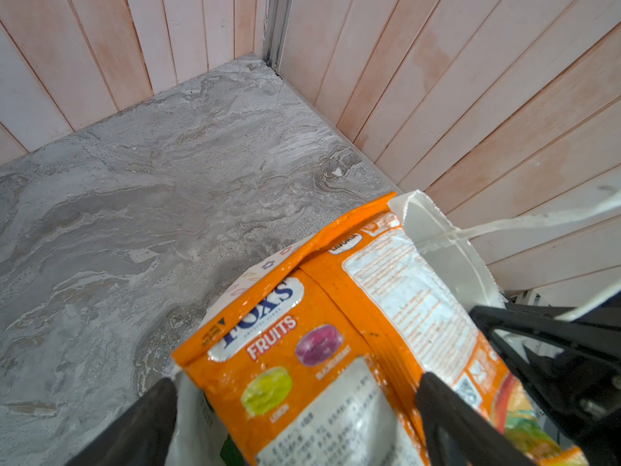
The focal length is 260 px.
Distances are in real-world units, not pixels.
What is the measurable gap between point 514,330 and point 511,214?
418mm

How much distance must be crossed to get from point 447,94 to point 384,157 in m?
0.16

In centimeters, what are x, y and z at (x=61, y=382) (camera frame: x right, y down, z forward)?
(-27.9, 15.6, 27.4)

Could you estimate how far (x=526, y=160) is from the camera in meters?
0.43

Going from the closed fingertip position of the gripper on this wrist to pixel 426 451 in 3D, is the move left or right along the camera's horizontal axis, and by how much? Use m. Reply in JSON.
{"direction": "right", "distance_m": 0.044}

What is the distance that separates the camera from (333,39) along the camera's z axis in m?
0.49

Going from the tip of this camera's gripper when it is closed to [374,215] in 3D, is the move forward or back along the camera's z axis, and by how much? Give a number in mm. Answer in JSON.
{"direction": "forward", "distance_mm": 45}

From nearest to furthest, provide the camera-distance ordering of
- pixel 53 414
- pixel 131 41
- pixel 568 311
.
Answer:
1. pixel 568 311
2. pixel 53 414
3. pixel 131 41

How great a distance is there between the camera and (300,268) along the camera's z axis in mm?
115

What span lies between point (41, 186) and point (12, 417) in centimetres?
26.2

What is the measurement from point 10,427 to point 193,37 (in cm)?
53.9

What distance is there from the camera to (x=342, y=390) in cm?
9.4

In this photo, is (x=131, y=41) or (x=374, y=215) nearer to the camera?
(x=374, y=215)

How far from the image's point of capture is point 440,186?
54.2cm

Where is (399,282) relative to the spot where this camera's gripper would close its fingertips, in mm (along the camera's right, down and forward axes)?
(44, -32, 24)

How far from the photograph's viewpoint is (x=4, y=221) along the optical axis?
0.31 meters

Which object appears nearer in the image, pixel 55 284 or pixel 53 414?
pixel 53 414

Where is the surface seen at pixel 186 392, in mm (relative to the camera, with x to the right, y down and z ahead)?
(-45, 55, 92)

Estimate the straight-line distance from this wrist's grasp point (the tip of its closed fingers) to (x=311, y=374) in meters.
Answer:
0.006

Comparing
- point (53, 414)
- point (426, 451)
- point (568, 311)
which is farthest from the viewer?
point (53, 414)

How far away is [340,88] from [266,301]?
0.54m

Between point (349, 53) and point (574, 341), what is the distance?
20.05 inches

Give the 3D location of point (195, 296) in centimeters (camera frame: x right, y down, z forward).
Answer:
(-15.8, 8.2, 34.9)

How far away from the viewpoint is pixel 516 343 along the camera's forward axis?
170mm

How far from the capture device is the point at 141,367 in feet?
0.99

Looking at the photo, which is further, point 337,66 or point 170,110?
point 337,66

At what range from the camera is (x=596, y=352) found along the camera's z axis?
5.59 inches
